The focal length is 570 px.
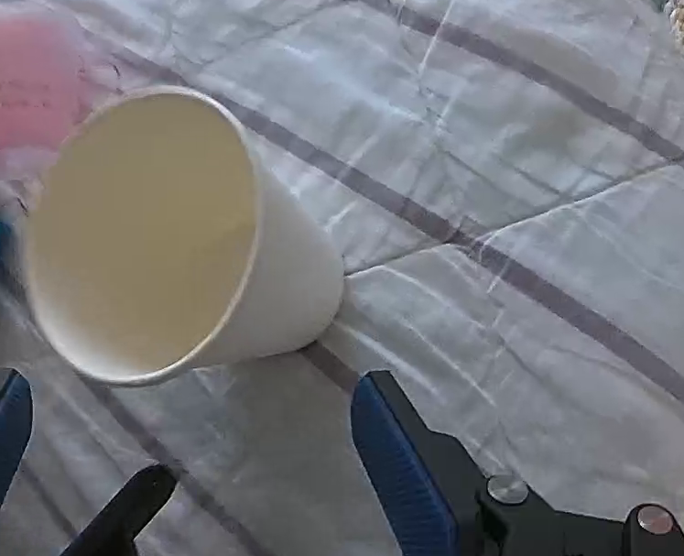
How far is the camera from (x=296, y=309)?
0.153m

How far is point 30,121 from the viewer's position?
0.206 metres

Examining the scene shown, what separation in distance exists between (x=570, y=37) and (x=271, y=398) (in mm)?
173

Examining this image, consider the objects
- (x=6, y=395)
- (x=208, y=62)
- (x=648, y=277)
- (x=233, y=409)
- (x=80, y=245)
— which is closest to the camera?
(x=6, y=395)

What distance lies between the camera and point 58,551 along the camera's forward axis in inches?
8.15

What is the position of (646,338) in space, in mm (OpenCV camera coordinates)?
(102, 21, 167)

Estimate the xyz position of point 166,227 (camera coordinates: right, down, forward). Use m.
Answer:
(-0.048, -0.014, 0.150)

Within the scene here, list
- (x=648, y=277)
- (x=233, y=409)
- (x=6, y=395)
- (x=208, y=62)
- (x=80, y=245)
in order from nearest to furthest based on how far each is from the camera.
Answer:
(x=6, y=395) < (x=80, y=245) < (x=648, y=277) < (x=233, y=409) < (x=208, y=62)

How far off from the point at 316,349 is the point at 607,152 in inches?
4.87

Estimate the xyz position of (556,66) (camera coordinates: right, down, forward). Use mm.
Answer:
(83, -73, 188)

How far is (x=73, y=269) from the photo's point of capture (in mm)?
139

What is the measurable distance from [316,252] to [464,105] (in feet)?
0.269

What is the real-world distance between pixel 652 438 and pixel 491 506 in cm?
11.5

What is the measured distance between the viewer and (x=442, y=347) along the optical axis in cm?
18.5

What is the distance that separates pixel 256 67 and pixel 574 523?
0.663ft

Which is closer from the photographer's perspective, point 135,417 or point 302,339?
point 302,339

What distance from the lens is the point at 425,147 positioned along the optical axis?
196 millimetres

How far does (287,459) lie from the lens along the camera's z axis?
191 mm

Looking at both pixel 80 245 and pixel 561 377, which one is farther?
pixel 561 377

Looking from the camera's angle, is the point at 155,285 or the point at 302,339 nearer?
the point at 155,285

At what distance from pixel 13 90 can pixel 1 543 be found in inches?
8.52

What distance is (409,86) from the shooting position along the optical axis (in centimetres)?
20.2

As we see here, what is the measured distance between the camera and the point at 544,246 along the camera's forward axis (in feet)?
0.593
